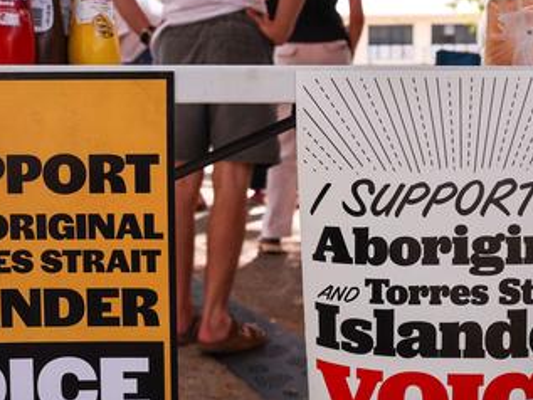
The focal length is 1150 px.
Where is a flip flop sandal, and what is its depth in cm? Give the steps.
Pixel: (236, 340)
Edge pixels: (200, 350), (264, 331)
Size in the image = √((264 − 200)² + (350 − 331)²) = 67 px
Actual size ≈ 15.8 cm
Distance = focal length × actual size ÷ size in the image = 1150 × 15.8 ÷ 67 = 271.2 cm
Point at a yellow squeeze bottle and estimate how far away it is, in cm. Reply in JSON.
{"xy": [93, 12], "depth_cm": 170.5}
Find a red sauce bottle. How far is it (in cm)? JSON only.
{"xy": [5, 2], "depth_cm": 162.4}
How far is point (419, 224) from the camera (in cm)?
143.2
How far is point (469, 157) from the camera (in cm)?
142.3
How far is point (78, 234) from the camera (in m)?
1.466
